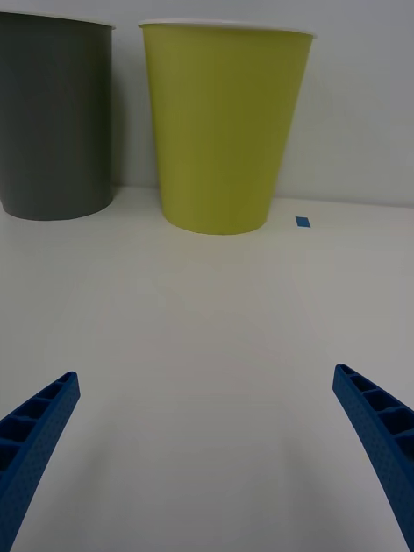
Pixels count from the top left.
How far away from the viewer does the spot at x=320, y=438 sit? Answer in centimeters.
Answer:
21.5 centimeters
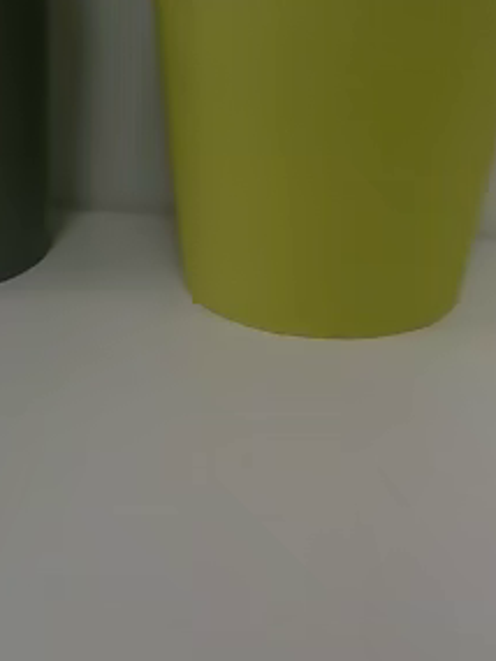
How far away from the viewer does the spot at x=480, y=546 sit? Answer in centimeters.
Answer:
31.0 centimeters
